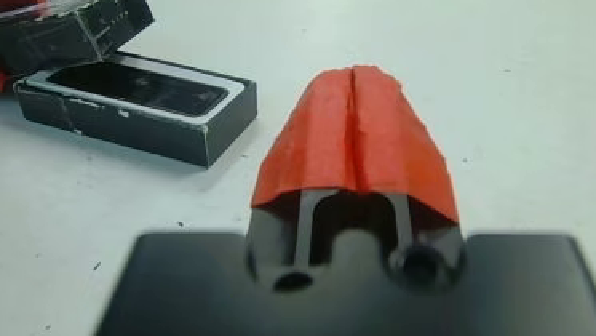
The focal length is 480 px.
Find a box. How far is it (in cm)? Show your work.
Pixel: (170, 109)
Edge pixels: (28, 78), (245, 127)
Span in pixels = √((245 - 28)² + (127 - 78)²) = 222 px
Actual span ≈ 10.6 cm
Distance from the camera = focal length × actual span / span in pixels = 480 × 10.6 / 222 = 22.9 cm
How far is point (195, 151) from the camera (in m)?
0.210
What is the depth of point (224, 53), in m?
0.307
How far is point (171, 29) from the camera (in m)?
0.334
